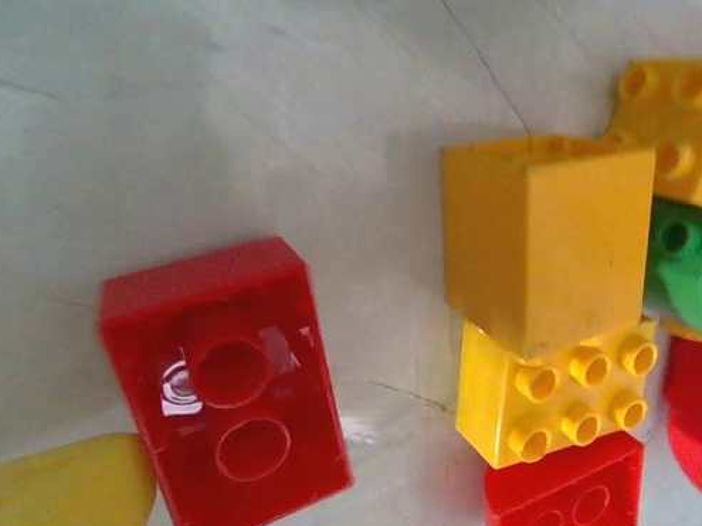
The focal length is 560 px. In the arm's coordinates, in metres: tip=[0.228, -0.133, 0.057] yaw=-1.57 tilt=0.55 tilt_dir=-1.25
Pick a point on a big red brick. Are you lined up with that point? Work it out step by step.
Big red brick: at (223, 392)
Going straight down, the gripper lands at: (339, 364)
Offset right in the picture: about -0.028 m
Offset up in the picture: about 0.013 m (measured in the arm's xy plane; from this camera angle, the point appears below the landing spot)
Picture right, in the arm's axes = (cos(yaw), sin(yaw)) = (cos(-1.57), sin(-1.57)) = (0.001, -1.000)
Picture up, in the arm's axes = (-sin(yaw), cos(yaw)) = (1.000, 0.001)
Move = offset right * picture right + offset up * picture up = -0.028 * (0.001, -1.000) + 0.013 * (1.000, 0.001) = (0.013, 0.028) m
New position = tip + move = (0.228, -0.133) + (0.013, 0.028) = (0.241, -0.105) m
Distance to move = sqrt(0.013^2 + 0.028^2) = 0.031 m
Lined up (within 0.02 m)? 0.031 >= 0.02, so no
